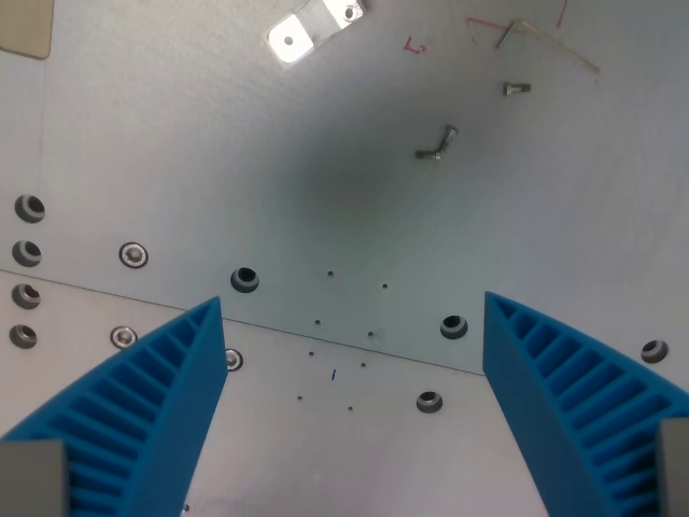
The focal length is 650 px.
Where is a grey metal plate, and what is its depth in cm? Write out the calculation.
Position in the image: (162, 131)
Endpoints: (344, 31), (344, 343)
Size in pixels = 343 − 31 = 312 px
Physical size ≈ 15.7 cm
Distance = focal length × physical size / size in pixels = 650 × 15.7 / 312 = 32.7 cm
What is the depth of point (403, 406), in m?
0.368
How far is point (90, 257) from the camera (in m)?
0.325
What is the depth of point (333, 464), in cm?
38.4
